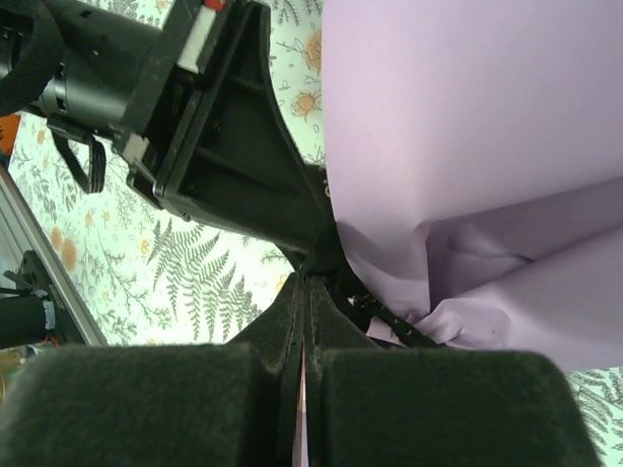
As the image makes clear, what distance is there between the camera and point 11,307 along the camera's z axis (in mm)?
470

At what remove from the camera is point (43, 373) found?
0.108 feet

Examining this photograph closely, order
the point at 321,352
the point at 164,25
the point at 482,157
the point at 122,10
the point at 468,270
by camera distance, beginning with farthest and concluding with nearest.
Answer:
the point at 122,10
the point at 468,270
the point at 164,25
the point at 482,157
the point at 321,352

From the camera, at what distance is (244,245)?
1.043ft

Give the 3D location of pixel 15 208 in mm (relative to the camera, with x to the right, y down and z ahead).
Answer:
(-443, -38, 590)

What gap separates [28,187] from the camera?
0.56m

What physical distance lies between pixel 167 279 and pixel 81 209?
0.600 ft

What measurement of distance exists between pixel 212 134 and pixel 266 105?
28 millimetres

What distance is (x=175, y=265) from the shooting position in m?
0.37

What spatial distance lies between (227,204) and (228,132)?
3.3 cm

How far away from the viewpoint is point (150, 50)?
0.536 ft

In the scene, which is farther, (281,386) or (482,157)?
(482,157)

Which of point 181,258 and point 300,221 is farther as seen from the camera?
point 181,258

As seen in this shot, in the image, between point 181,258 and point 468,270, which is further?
point 181,258

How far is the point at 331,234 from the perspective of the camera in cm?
17.5

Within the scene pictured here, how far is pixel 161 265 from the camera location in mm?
381

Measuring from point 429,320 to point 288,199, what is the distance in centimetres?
8.8

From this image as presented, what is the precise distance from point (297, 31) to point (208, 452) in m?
0.30

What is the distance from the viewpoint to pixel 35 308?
1.599ft

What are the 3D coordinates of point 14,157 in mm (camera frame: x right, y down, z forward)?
(-443, -114, 588)

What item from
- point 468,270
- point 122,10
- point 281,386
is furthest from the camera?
point 122,10

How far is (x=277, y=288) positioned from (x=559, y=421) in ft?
0.89

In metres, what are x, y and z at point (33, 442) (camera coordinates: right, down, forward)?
(-0.021, 0.016, 0.030)
